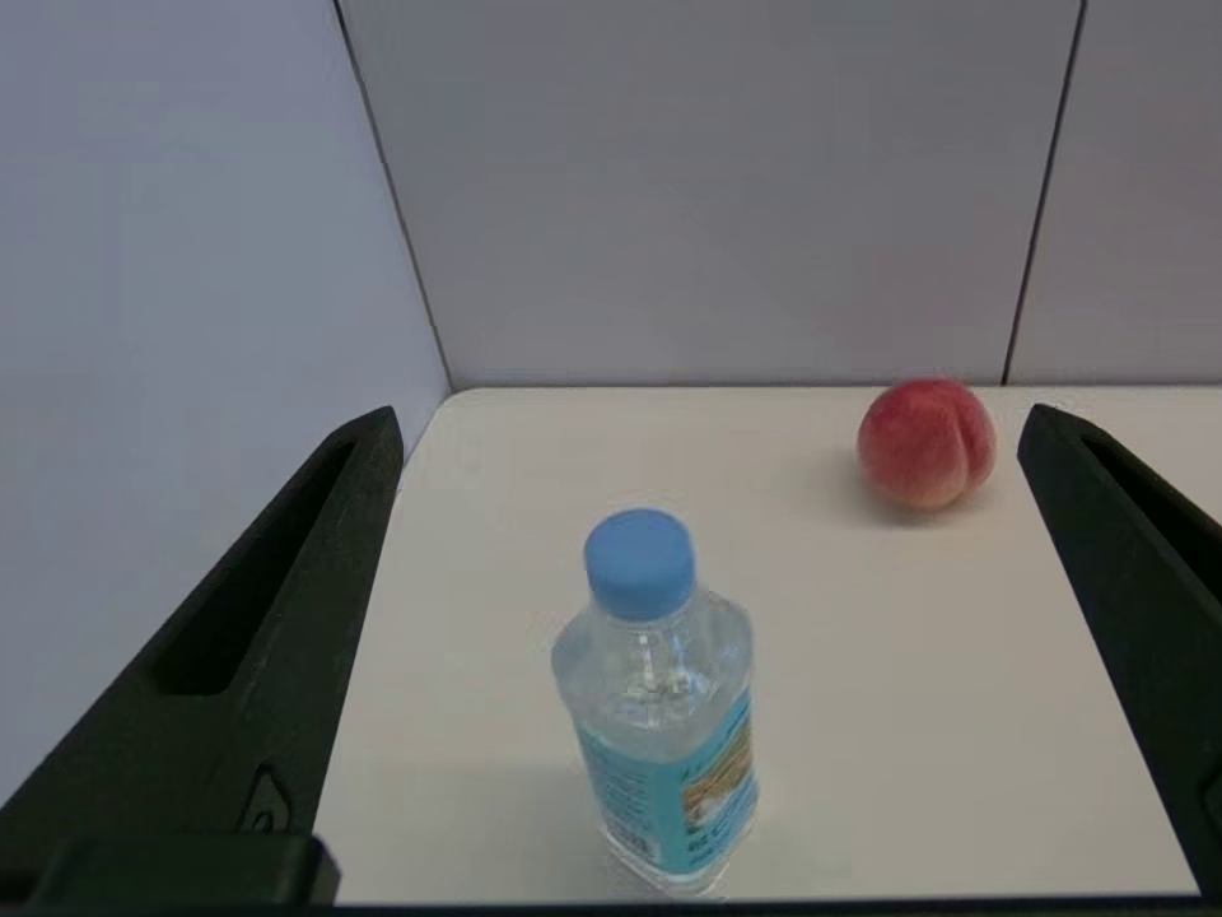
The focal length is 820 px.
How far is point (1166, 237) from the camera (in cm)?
49.3
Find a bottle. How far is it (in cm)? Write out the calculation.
Location: (651, 653)
Edge pixels: (566, 705), (749, 699)
Size in the image = sqrt((749 - 566)^2 + (705 - 699)^2) = 183 px
Real size: about 6.1 cm
Distance = focal length * real size / size in the image = 820 * 6.1 / 183 = 27.3 cm
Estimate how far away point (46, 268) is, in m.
0.295
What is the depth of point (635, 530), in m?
0.252
